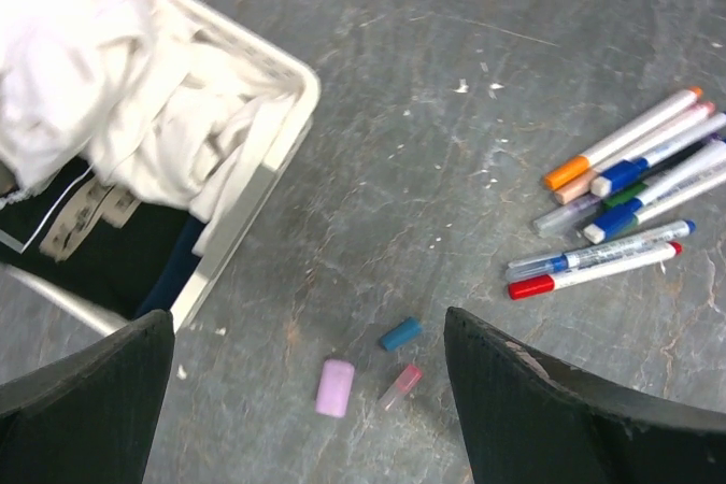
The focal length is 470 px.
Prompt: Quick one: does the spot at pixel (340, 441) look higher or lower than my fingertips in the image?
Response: lower

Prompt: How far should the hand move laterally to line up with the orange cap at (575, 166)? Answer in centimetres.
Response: right: 19.5 centimetres

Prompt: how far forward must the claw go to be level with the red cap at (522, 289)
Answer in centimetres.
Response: 11.7 centimetres

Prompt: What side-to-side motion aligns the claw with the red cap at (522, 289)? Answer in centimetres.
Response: right: 15.6 centimetres

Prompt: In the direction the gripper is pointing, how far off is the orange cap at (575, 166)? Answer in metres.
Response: 0.184 metres

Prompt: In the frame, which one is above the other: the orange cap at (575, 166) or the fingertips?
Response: the orange cap at (575, 166)

